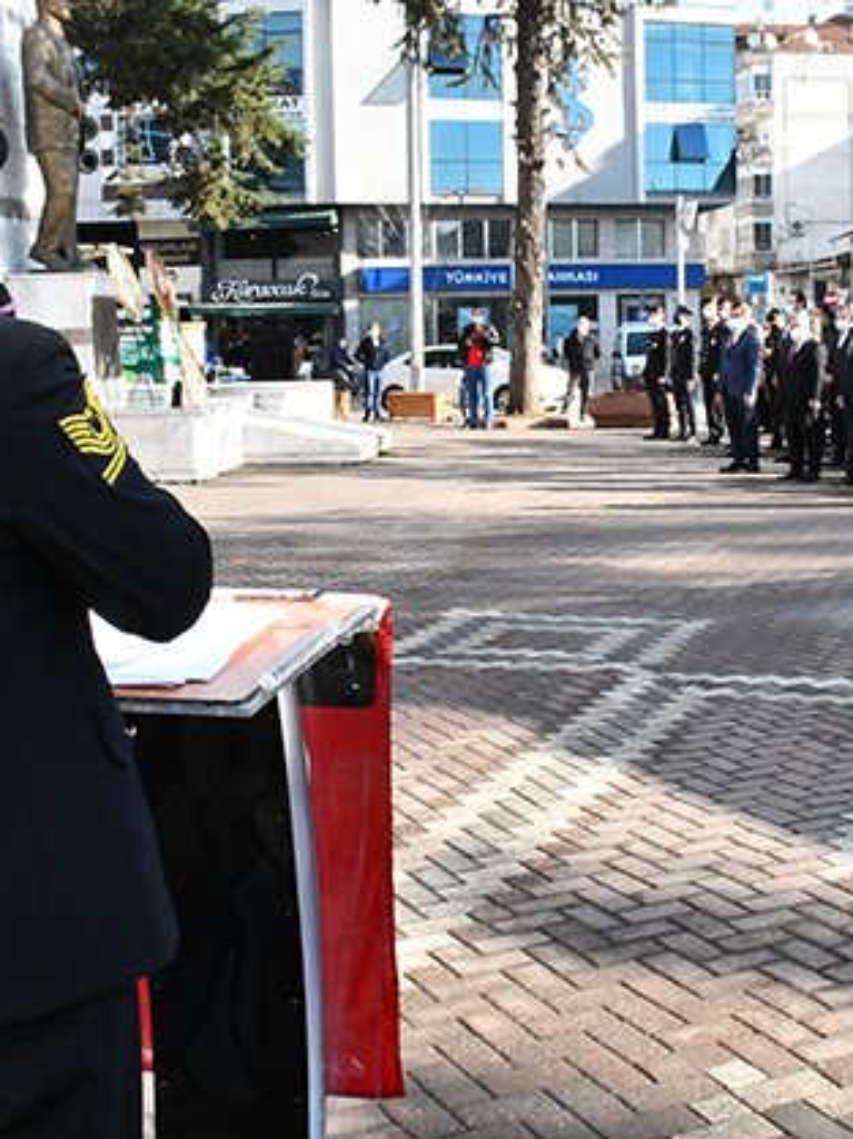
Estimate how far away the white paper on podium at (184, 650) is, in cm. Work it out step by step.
Edges: (92, 637), (285, 616)
Actual size ~ 31.8 cm
Apparent size = sqrt((285 - 92)**2 + (637 - 616)**2) = 194 px
Focal length ~ 1920 px
Distance from the camera = focal length * actual size / apparent size = 1920 * 31.8 / 194 = 314.7 cm
